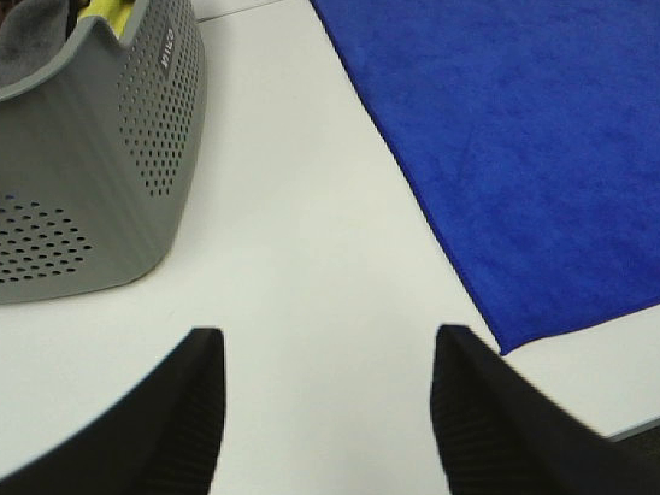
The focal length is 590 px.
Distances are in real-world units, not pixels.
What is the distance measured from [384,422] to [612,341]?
6.05 inches

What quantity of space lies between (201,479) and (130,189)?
33.2cm

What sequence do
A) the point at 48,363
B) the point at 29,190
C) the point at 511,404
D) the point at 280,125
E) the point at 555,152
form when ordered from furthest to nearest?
the point at 280,125
the point at 555,152
the point at 48,363
the point at 29,190
the point at 511,404

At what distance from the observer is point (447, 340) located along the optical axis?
0.363 ft

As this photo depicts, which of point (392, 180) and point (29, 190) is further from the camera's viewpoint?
point (392, 180)

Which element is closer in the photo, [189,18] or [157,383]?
[157,383]

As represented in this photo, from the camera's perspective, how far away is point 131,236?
426 mm

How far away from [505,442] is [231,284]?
0.380 metres

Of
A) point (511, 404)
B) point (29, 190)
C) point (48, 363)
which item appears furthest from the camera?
point (48, 363)

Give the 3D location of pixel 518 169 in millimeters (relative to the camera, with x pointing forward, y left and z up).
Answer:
(480, -152, 64)

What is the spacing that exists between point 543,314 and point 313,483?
0.599ft

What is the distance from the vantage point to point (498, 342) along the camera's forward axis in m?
0.395

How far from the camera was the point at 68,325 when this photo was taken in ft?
1.467

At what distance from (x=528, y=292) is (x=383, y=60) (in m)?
0.294

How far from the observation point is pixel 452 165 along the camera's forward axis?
49.2cm

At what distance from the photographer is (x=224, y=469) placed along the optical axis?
36.8 centimetres

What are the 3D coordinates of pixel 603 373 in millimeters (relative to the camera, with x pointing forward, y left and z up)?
(374, -168, -77)

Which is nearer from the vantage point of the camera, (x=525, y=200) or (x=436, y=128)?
(x=525, y=200)

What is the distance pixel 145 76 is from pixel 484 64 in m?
0.320

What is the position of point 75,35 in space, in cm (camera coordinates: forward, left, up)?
(33.1, 14.4, 12.0)

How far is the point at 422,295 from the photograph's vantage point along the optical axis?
423 mm

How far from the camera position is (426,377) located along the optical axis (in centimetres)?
38.6

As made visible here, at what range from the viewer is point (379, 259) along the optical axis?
44.7 cm
